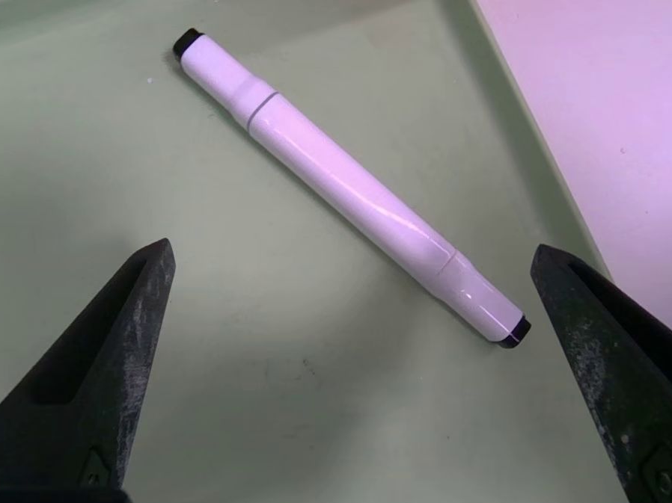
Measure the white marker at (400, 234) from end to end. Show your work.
Actual span ~ 15.0 cm
Endpoints: (179, 39), (520, 340)
Span in pixels = sqrt((520 - 179)**2 + (340 - 39)**2) = 455 px
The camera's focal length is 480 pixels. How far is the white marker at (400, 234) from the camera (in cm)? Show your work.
Depth = focal length * actual span / span in pixels = 480 * 15.0 / 455 = 15.8 cm
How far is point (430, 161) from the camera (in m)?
0.18
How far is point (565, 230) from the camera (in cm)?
17.7
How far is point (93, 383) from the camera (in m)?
0.07
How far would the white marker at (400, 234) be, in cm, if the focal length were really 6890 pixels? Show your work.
Depth = focal length * actual span / span in pixels = 6890 * 15.0 / 455 = 227.1 cm
